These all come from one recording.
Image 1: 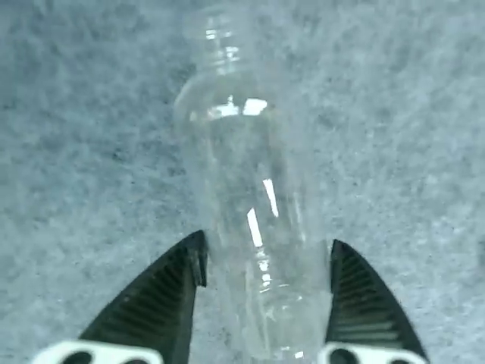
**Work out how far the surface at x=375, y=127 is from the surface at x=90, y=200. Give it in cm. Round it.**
10 cm.

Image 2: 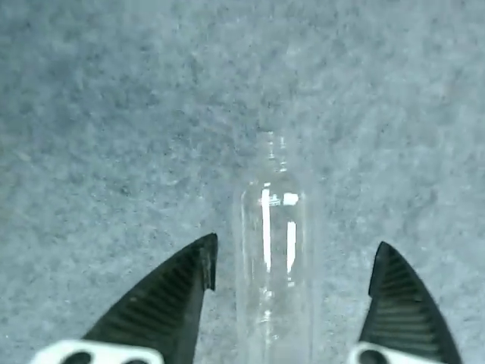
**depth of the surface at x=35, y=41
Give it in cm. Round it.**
15 cm.

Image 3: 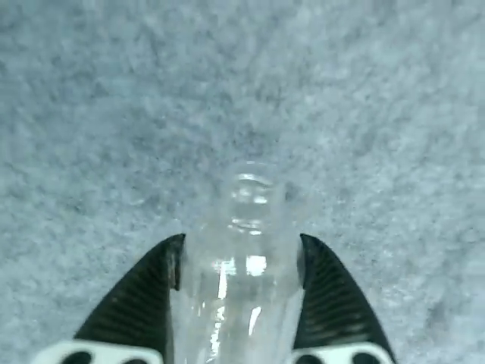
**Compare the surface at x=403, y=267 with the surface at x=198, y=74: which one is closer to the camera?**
The surface at x=198, y=74.

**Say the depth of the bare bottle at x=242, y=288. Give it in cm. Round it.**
13 cm.

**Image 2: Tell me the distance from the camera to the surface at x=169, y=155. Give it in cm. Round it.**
16 cm.

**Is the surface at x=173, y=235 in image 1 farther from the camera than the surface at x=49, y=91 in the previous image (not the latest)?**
No.

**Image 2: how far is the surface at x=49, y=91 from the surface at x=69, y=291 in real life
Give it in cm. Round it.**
10 cm.

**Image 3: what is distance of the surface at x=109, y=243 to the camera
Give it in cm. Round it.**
14 cm.

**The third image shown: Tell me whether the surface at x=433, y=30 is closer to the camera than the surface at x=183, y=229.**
Yes.

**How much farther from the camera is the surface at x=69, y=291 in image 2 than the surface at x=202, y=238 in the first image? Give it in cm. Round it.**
6 cm.

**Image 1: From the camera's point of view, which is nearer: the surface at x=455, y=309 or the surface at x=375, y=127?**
The surface at x=375, y=127.

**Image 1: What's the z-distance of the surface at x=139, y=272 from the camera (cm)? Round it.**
14 cm.

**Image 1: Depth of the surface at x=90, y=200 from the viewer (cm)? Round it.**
13 cm.

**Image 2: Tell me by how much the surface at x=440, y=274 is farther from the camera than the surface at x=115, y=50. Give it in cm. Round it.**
4 cm.

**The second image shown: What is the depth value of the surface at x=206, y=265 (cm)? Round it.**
11 cm.

